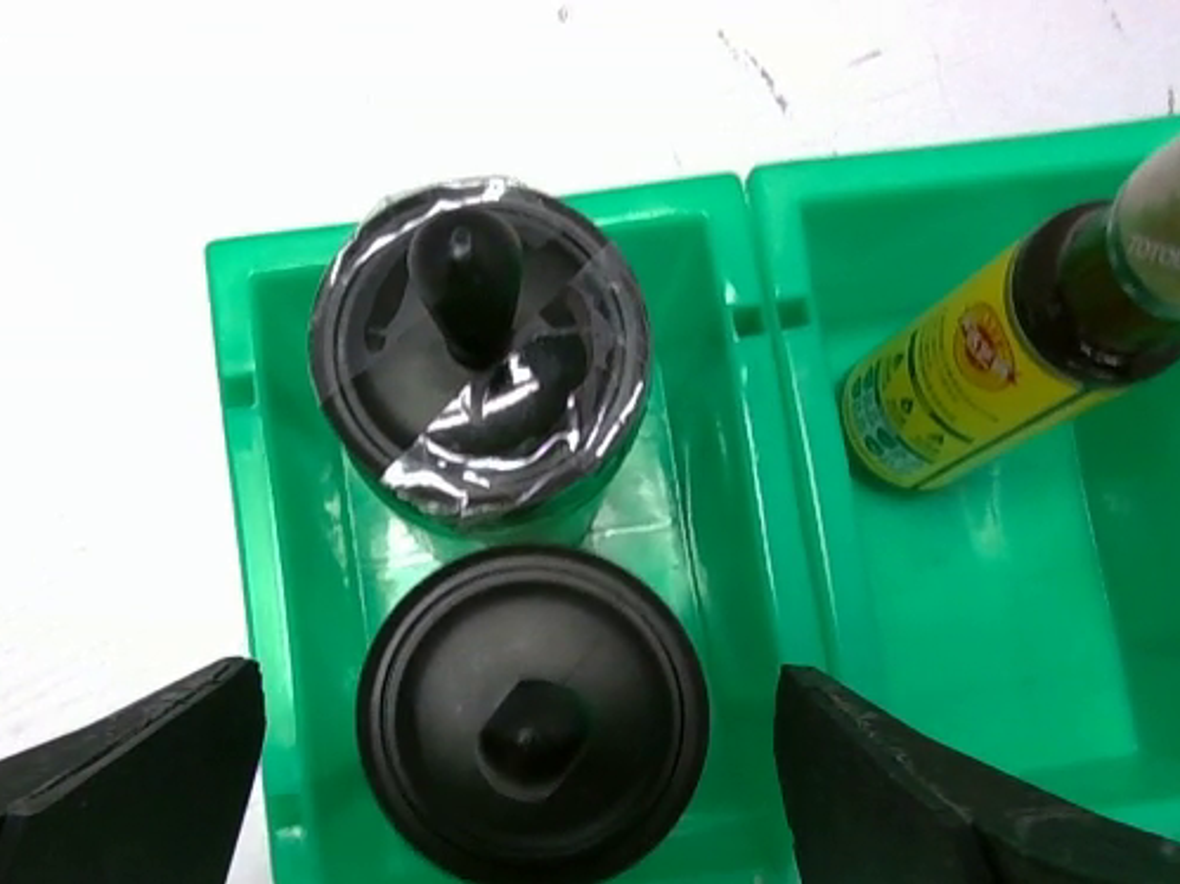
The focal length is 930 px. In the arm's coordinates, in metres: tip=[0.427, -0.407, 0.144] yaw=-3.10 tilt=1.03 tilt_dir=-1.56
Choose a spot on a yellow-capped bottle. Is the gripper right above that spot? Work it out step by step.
Yellow-capped bottle: pixel (1110, 289)
Going straight down, the gripper lands at: (513, 680)
Gap right in the picture ≈ 0.100 m
Gap up in the picture ≈ 0.066 m
Picture right, in the arm's axes = (cos(yaw), sin(yaw)) = (cos(-3.10), sin(-3.10)) = (-0.999, -0.042)
Picture up, in the arm's axes = (-sin(yaw), cos(yaw)) = (0.042, -0.999)
Move = gap right × picture right + gap up × picture up = 0.100 × (-0.999, -0.042) + 0.066 × (0.042, -0.999) = (-0.097, -0.070) m
Target = tip + move = (0.427, -0.407) + (-0.097, -0.070) = (0.330, -0.477) m
Distance to move = √((-0.097)² + (-0.070)²) = 0.120 m
Lined up (within 0.02 m)? 0.120 ≥ 0.02, so no
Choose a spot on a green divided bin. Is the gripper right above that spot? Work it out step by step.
Green divided bin: pixel (1093, 615)
Going straight down, the gripper lands at: (513, 680)
Gap right in the picture ≈ 0.170 m
Gap up in the picture ≈ 0.022 m
Picture right, in the arm's axes = (cos(yaw), sin(yaw)) = (cos(-3.10), sin(-3.10)) = (-0.999, -0.042)
Picture up, in the arm's axes = (-sin(yaw), cos(yaw)) = (0.042, -0.999)
Move = gap right × picture right + gap up × picture up = 0.170 × (-0.999, -0.042) + 0.022 × (0.042, -0.999) = (-0.169, -0.029) m
Target = tip + move = (0.427, -0.407) + (-0.169, -0.029) = (0.258, -0.436) m
Distance to move = √((-0.169)² + (-0.029)²) = 0.171 m
Lined up (within 0.02 m)? 0.171 ≥ 0.02, so no
